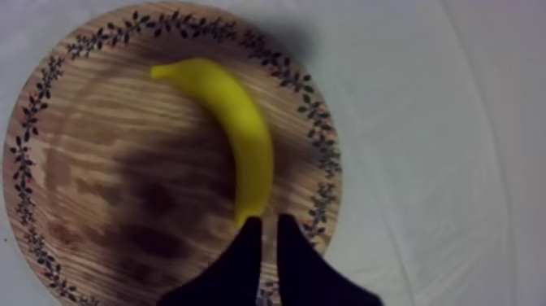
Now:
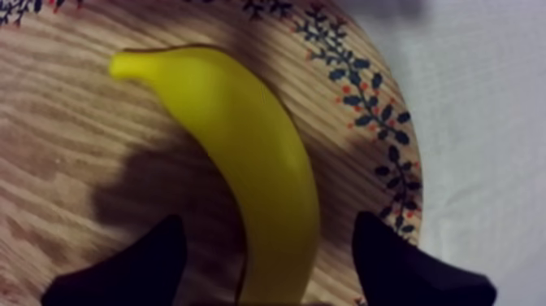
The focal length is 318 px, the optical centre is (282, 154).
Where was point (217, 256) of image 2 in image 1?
[216, 176]
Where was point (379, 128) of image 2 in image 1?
[293, 86]
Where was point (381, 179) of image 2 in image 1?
[301, 114]
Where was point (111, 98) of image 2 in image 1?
[149, 91]
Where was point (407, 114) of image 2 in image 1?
[307, 76]
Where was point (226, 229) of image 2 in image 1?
[219, 156]
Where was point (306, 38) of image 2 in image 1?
[245, 47]
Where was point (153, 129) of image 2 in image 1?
[174, 105]
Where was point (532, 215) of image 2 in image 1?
[434, 136]
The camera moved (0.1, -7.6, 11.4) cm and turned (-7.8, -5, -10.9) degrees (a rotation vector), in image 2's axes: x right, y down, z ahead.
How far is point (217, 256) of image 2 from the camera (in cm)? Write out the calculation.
In image 1: (216, 176)
Lens distortion: too large to triangulate
Depth ≈ 14.8 cm
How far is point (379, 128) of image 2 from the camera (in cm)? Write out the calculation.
In image 1: (293, 86)
Lens distortion: small
With the camera's turn undone = (293, 86) rotated by (7.8, 5, 10.9) degrees = (339, 45)
Disparity in y = 45 - 128 = -83 px
Pixels from centre = 45 - 154 = -109 px
Depth = (focal length * move down - pixels from centre * move ahead) / disparity = (318 * (-7.6) - (-109) * 11.4) / (-83) = (-2416.8 - (-1242.6)) / (-83) = -1174.2 / (-83) = 14.1 cm
